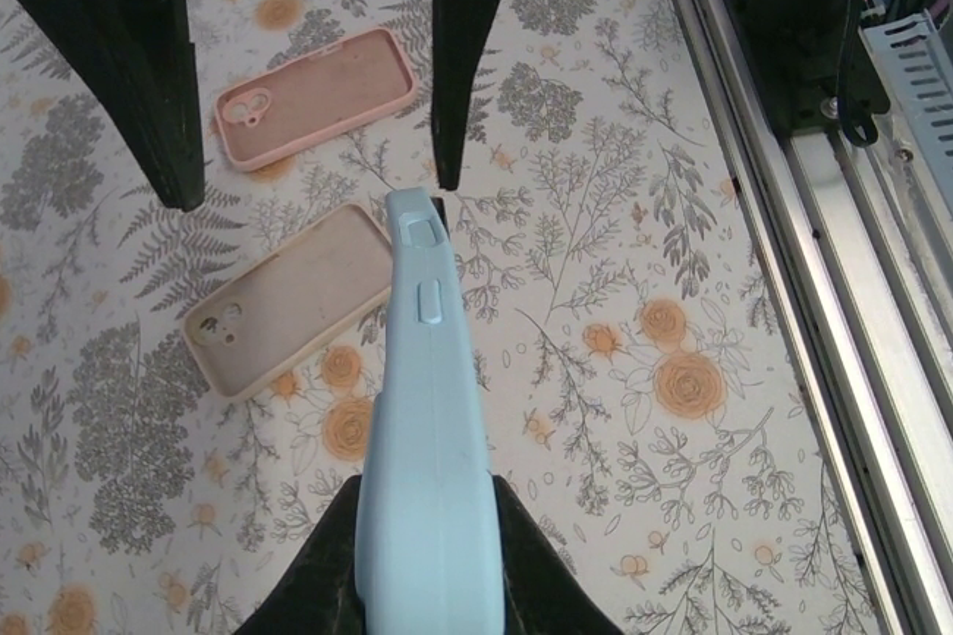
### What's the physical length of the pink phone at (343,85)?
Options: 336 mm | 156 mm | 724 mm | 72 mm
156 mm

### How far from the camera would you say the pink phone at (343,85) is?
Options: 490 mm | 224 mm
490 mm

